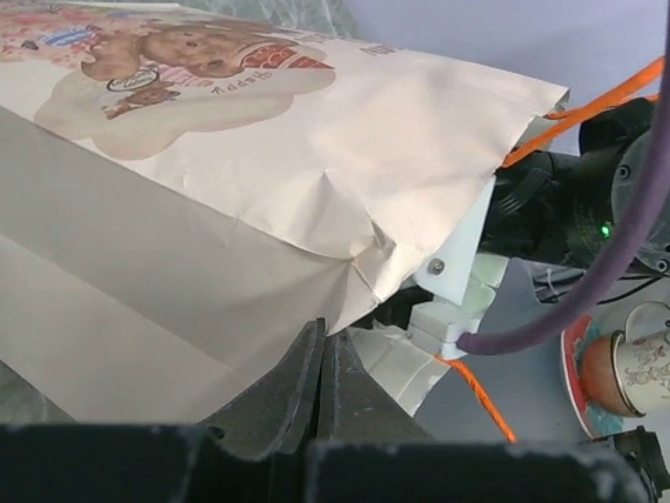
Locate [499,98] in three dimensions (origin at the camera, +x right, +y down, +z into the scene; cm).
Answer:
(6.1, -5.6, 19.9)

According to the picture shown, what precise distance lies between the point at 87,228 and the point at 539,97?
16.7 cm

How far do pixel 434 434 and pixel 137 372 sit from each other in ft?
1.348

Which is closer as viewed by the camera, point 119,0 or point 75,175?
point 75,175

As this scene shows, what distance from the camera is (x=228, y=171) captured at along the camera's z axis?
0.163m

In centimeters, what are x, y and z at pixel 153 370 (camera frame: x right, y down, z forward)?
(-6.3, 4.1, 18.7)

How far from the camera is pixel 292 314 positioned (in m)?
0.155

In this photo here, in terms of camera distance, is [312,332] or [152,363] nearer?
[312,332]

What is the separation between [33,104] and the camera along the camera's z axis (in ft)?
0.620

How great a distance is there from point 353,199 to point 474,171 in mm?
46

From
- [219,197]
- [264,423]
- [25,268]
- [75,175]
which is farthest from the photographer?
[25,268]

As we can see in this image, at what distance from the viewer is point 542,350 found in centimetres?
76.9

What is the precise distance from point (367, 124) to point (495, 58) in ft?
1.924

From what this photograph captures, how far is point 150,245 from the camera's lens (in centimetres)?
17.1

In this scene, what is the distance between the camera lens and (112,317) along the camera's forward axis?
192 millimetres

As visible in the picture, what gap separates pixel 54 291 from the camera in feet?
0.668

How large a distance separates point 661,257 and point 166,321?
172 millimetres

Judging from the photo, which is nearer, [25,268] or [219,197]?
[219,197]

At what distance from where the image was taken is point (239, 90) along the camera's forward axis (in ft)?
0.642

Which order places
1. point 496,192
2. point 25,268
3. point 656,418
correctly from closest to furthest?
point 25,268 < point 496,192 < point 656,418

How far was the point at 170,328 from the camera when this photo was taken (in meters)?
0.181

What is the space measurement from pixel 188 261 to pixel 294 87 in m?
0.075

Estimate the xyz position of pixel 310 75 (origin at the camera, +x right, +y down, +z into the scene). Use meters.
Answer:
(-0.009, -0.066, 0.204)
